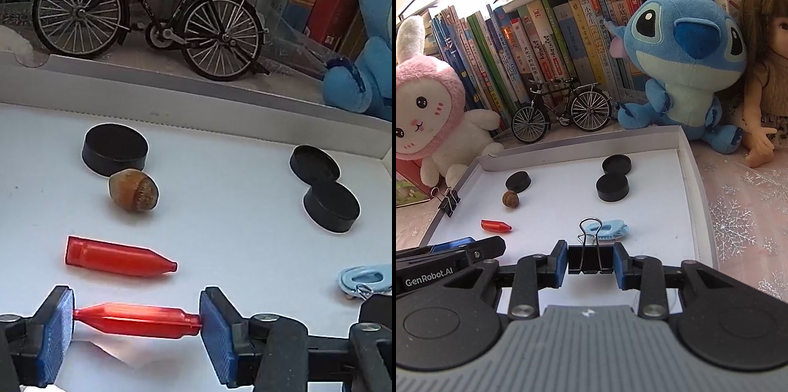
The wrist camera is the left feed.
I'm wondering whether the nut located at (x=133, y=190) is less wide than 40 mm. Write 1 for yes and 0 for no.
1
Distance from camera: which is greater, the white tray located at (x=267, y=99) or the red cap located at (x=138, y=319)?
The white tray is farther.
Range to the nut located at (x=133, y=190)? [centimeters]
Looks like 21.0 cm.
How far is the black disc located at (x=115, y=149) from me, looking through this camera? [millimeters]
235 mm, roughly.
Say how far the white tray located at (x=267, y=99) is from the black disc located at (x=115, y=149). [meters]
Roughly 0.106 m.
